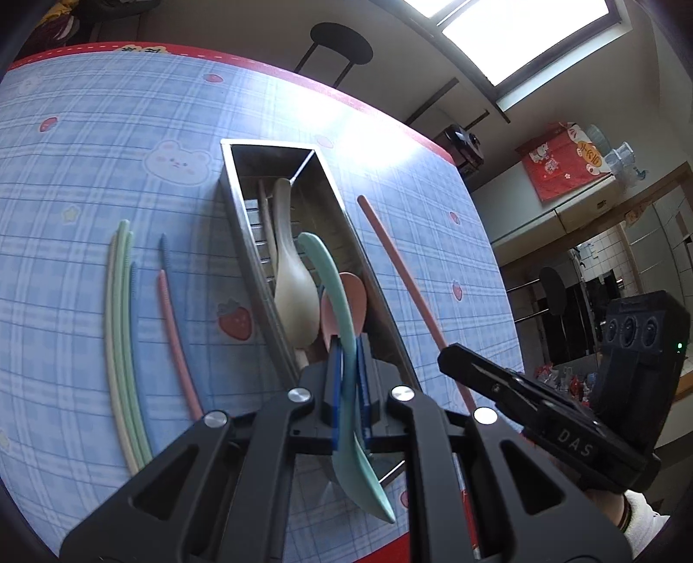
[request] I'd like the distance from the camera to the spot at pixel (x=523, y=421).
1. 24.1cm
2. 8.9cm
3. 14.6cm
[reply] 2
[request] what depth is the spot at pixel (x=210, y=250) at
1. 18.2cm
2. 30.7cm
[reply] 1
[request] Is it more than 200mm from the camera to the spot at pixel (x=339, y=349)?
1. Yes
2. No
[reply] 2
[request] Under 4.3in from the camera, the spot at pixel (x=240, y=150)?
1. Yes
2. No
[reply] 2
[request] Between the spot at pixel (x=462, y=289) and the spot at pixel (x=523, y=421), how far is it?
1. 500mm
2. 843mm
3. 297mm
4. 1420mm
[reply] 3
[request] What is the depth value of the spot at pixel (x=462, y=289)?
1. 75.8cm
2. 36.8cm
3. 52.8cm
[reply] 2
